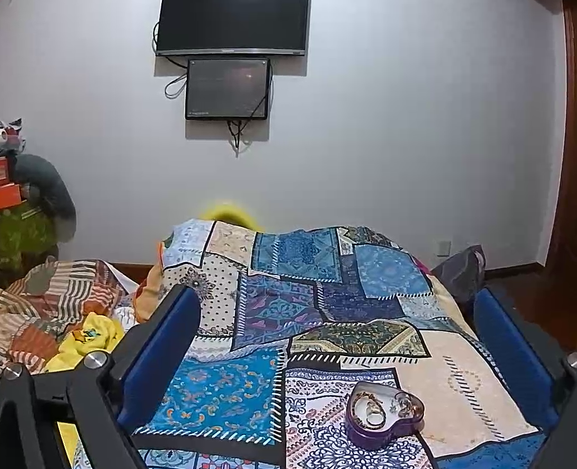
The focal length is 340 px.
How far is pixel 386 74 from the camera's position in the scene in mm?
1536

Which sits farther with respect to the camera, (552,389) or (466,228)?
(466,228)

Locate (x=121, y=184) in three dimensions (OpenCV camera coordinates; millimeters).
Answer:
(-881, -230, 1626)

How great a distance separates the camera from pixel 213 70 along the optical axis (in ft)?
4.64

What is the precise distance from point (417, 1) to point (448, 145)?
82.3cm

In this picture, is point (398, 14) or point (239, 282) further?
point (398, 14)

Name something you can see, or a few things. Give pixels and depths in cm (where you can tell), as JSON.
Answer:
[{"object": "cluttered stand", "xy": [9, 218]}, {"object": "patchwork bedspread", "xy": [315, 324]}, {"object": "purple heart-shaped jewelry box", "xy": [384, 413], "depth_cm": 38.2}, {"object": "TV", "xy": [234, 13], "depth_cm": 133.6}]

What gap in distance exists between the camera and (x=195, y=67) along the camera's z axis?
140.3 centimetres

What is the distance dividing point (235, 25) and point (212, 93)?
340 mm

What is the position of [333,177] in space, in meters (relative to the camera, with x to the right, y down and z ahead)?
(0.225, -0.287, 1.691)

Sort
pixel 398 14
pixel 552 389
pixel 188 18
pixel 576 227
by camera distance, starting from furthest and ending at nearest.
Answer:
pixel 576 227 → pixel 398 14 → pixel 188 18 → pixel 552 389

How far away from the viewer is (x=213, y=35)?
1.36m

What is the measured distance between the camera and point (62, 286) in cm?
102.1

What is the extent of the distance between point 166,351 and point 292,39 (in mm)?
1596

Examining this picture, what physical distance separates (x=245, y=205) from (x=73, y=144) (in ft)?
3.34

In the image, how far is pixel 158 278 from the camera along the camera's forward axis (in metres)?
0.90

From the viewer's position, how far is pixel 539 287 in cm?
178.6

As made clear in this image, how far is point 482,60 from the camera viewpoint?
4.994 ft
